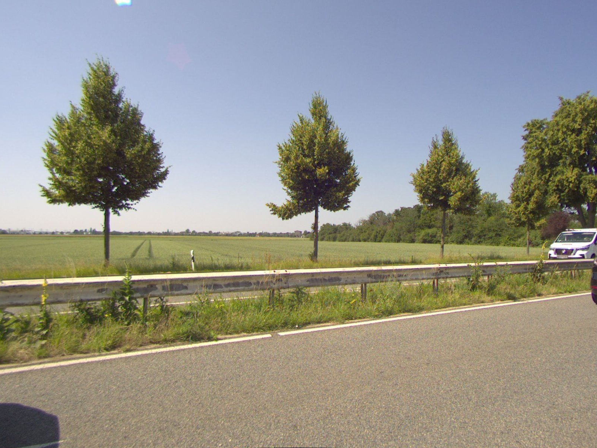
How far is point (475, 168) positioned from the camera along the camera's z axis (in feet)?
94.8

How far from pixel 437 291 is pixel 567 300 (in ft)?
9.78

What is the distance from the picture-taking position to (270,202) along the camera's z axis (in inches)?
921

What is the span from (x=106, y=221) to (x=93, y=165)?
10.7ft

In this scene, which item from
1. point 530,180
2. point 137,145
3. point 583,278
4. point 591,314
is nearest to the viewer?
point 591,314

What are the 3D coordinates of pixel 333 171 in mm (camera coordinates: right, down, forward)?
(2344, -3394, 24863)

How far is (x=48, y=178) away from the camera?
16.0 metres

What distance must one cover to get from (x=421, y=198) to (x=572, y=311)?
23661 millimetres

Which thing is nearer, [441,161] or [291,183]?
[291,183]

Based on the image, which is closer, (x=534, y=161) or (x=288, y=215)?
(x=288, y=215)

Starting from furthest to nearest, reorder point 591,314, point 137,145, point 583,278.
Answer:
point 137,145 > point 583,278 > point 591,314

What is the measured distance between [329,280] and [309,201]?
1721 centimetres

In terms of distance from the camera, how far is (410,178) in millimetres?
31156

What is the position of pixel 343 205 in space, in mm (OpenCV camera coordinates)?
(2906, -1127, 23855)

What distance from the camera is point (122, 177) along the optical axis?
17.7 meters

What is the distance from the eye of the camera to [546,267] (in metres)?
9.73

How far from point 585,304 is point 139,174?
17618 millimetres

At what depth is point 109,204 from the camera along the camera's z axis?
1800cm

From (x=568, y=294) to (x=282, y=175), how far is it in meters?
18.6

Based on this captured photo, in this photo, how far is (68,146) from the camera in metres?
15.6

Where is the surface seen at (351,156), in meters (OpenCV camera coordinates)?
(3.47, -4.21, 23.88)

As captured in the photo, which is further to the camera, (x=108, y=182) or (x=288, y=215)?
(x=288, y=215)

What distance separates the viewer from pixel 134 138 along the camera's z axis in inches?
715
